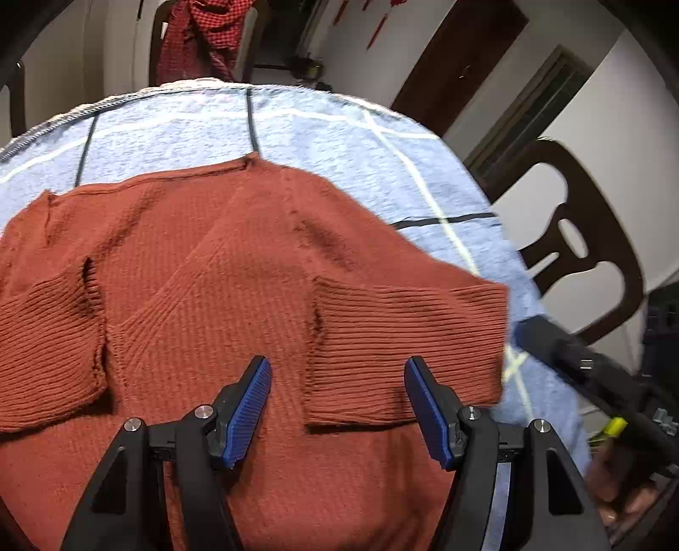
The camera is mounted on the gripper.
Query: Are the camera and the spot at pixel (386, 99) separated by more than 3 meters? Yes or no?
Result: no
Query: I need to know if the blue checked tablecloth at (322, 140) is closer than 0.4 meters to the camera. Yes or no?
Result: yes
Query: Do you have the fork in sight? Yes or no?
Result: no
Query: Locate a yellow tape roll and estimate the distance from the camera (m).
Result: This photo doesn't show any yellow tape roll.
